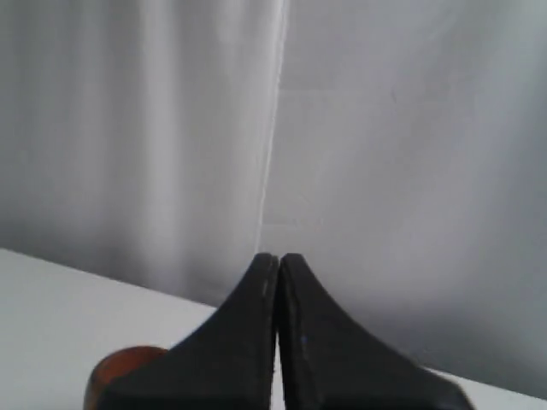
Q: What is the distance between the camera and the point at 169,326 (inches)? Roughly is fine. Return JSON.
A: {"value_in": 27}
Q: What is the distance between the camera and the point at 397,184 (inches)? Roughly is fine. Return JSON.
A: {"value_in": 28}
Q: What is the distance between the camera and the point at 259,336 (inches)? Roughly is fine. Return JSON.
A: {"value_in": 3}
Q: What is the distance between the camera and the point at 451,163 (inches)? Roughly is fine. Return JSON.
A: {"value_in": 27}
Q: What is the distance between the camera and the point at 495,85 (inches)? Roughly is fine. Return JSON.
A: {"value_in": 25}
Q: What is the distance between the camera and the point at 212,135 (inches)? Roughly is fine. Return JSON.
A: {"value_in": 31}
